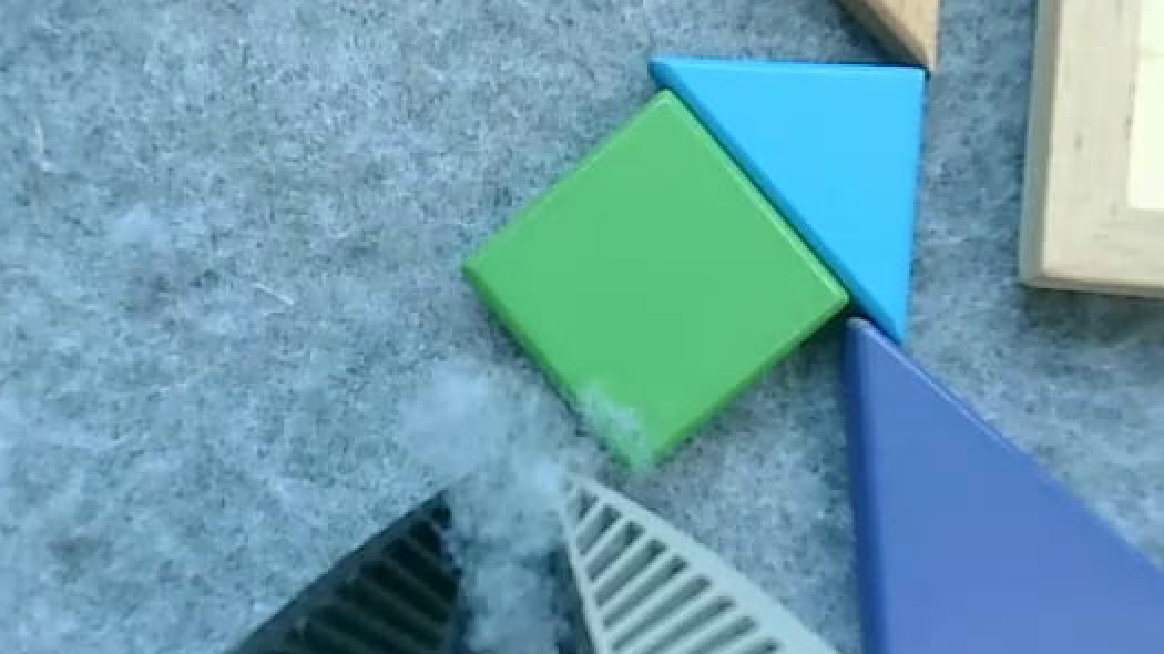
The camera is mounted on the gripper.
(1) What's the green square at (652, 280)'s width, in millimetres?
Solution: 34 millimetres.
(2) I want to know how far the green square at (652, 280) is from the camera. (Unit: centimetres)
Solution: 12.1 centimetres.
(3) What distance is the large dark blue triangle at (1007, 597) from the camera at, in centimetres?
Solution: 11.5 centimetres.
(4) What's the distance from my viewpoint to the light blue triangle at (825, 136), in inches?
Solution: 4.8 inches.
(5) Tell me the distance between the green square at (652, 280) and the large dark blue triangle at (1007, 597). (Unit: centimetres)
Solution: 5.4 centimetres.
